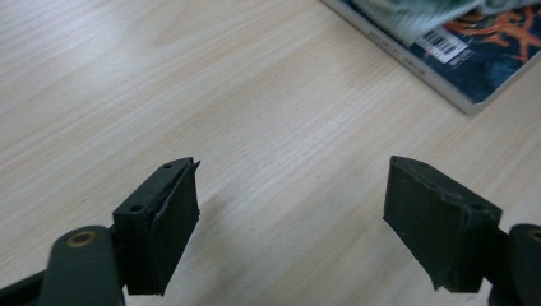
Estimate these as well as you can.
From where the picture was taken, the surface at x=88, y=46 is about 6.0 in away.
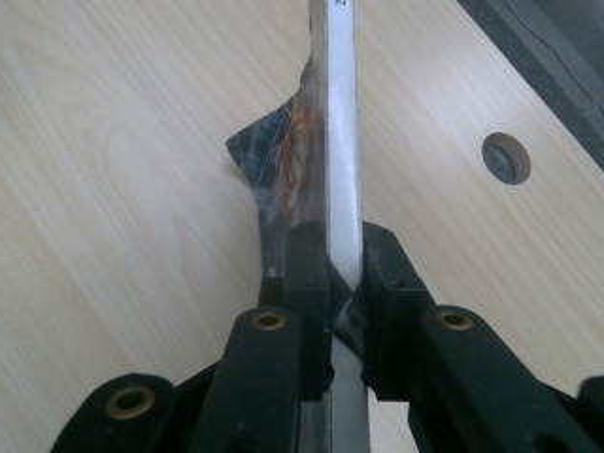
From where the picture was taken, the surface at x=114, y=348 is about 9.1 in away.
